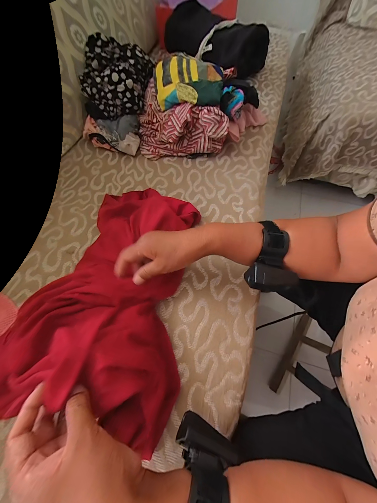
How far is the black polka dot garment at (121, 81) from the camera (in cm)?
48.9
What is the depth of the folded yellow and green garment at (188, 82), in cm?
42.5
